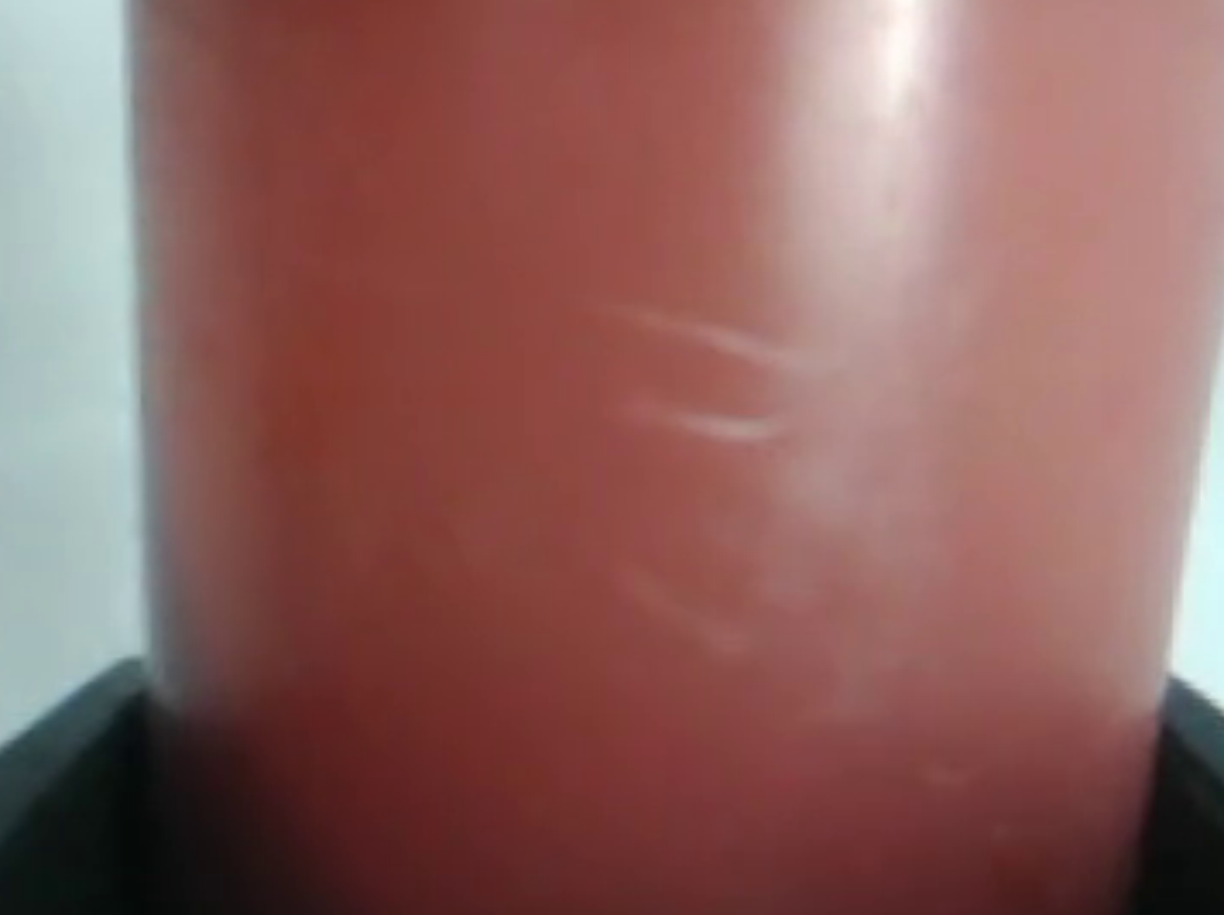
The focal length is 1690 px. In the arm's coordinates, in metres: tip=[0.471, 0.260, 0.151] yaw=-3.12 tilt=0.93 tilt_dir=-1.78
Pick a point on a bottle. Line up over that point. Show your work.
Bottle: at (677, 502)
Spot straight below the gripper: (627, 865)
Offset right in the picture ≈ -0.015 m, ignoring height (the point only appears right of the landing spot because of the viewpoint)
Offset up in the picture ≈ 0.002 m
Picture right, in the arm's axes = (cos(yaw), sin(yaw)) = (cos(-3.12), sin(-3.12)) = (-1.000, -0.022)
Picture up, in the arm's axes = (-sin(yaw), cos(yaw)) = (0.022, -1.000)
Move = offset right · picture right + offset up · picture up = -0.015 · (-1.000, -0.022) + 0.002 · (0.022, -1.000) = (0.015, -0.002) m
Target = tip + move = (0.471, 0.260) + (0.015, -0.002) = (0.486, 0.258) m
Length of the move = √(0.015² + (-0.002)²) = 0.015 m
Lined up already (within 0.02 m)? 0.015 < 0.02, so yes
